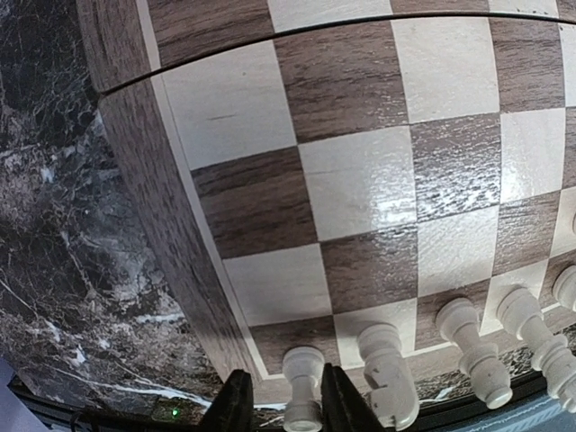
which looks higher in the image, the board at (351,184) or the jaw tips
The board at (351,184)
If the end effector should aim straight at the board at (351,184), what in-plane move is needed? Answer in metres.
Right 0.017 metres and up 0.061 metres
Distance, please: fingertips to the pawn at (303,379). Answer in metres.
0.008 metres
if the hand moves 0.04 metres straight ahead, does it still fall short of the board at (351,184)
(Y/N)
N
